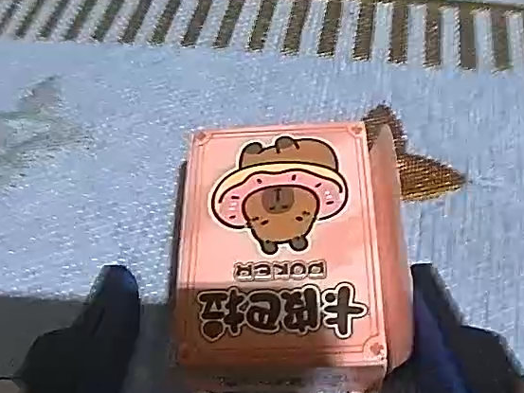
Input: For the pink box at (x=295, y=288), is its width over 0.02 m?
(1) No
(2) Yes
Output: 2
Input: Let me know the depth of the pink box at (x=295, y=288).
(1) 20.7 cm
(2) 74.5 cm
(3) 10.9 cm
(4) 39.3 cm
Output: 3
